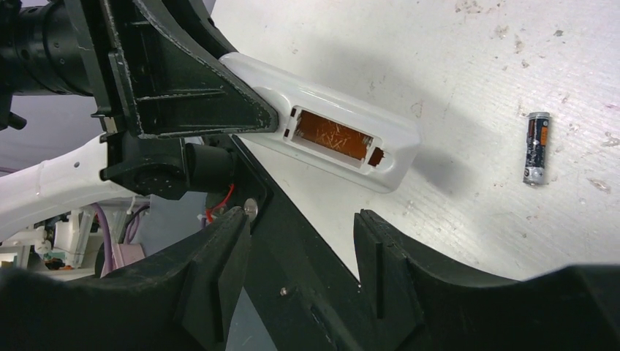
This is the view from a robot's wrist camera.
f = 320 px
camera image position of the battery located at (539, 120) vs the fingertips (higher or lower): Higher
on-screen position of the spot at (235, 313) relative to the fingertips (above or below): Below
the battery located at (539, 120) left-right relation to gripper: Right
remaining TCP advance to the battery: 5.9 cm
